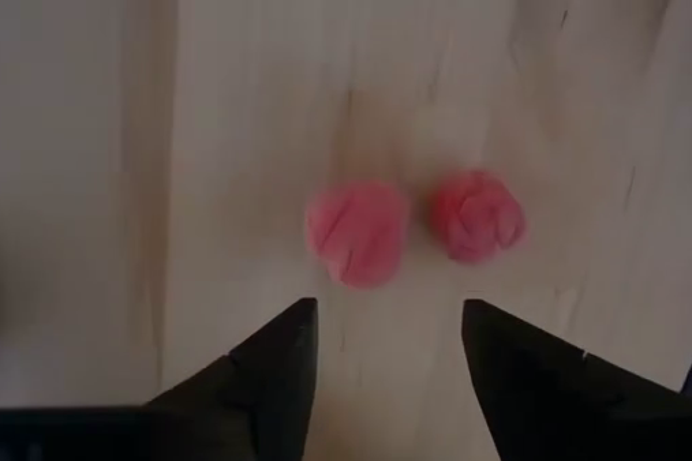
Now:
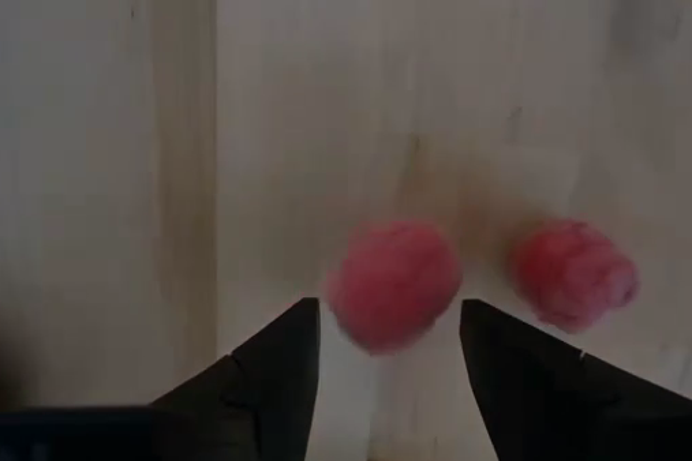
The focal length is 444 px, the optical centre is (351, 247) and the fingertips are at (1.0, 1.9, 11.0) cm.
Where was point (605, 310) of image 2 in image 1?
[497, 242]
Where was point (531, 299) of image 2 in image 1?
[442, 235]
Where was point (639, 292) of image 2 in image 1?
[526, 231]
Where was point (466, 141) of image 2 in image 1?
[393, 98]
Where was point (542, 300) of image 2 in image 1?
[449, 234]
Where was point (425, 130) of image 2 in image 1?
[359, 87]
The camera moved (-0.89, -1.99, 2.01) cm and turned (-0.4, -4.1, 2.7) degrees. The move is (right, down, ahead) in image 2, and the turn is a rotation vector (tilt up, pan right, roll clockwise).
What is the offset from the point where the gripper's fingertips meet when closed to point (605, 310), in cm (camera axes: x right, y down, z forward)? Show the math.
In image 1: (497, 242)
Lens distortion: small
Corrected for the turn = (497, 242) rotated by (0.4, 4.1, -2.7) degrees = (533, 231)
Disparity in y = 231 - 310 = -79 px
Pixels from centre = 231 - 247 = -16 px
Depth = (focal length · move down - pixels from centre · move ahead) / disparity = (444 · (-1.99) - (-16) · 2.01) / (-79) = (-883.56 - (-32.16)) / (-79) = -851.4 / (-79) = 10.8 cm
Right of the camera = (x - centre x) · depth / focal length = (605 - 351) · 10.8 / 444 = 6.2 cm
Down from the camera = (y - centre y) · depth / focal length = (310 - 247) · 10.8 / 444 = 1.5 cm
Offset = (right, down, depth) - fingertips = (6.2, 1.5, 10.8) - (1.0, 1.9, 11.0) = (5.2, -0.4, -0.2) cm
If I closed now, would that point be between the fingertips? no
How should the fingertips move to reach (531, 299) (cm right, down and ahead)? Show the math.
In image 1: (442, 235)
Lens distortion: small
Corrected for the turn = (442, 235) rotated by (0.4, 4.1, -2.7) degrees = (475, 227)
Disparity in y = 227 - 299 = -72 px
Pixels from centre = 227 - 247 = -20 px
Depth = (focal length · move down - pixels from centre · move ahead) / disparity = (444 · (-1.99) - (-20) · 2.01) / (-72) = (-883.56 - (-40.2)) / (-72) = -843.36 / (-72) = 11.7 cm
Right of the camera = (x - centre x) · depth / focal length = (531 - 351) · 11.7 / 444 = 4.7 cm
Down from the camera = (y - centre y) · depth / focal length = (299 - 247) · 11.7 / 444 = 1.4 cm
Offset = (right, down, depth) - fingertips = (4.7, 1.4, 11.7) - (1.0, 1.9, 11.0) = (3.7, -0.5, 0.7) cm
If I closed now, would that point be between the fingertips? maybe
